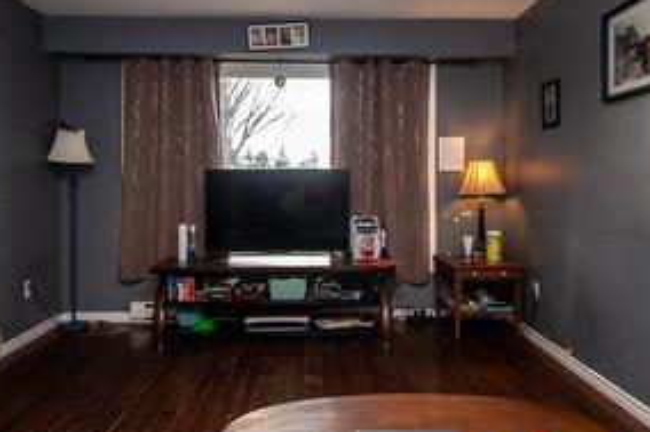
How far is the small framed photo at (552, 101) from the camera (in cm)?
375.8
